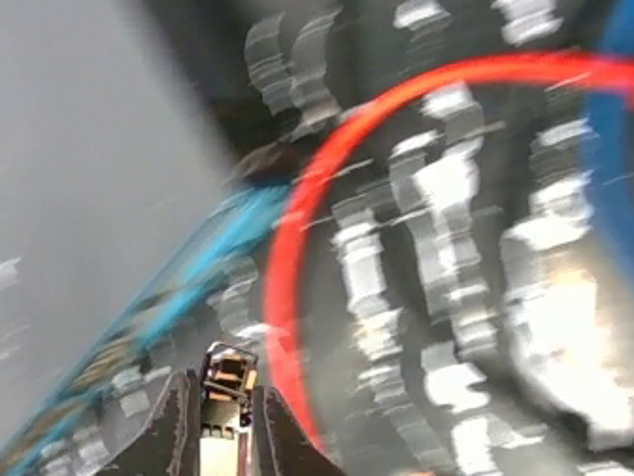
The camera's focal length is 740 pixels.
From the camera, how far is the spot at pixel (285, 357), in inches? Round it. 14 inches.
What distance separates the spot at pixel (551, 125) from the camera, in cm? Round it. 26 centimetres.
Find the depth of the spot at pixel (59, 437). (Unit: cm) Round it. 49 centimetres.
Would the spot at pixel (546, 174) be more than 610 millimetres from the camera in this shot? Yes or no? No.
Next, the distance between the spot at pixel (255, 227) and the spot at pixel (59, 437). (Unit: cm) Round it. 26 centimetres.
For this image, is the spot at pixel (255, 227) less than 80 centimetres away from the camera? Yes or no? Yes.
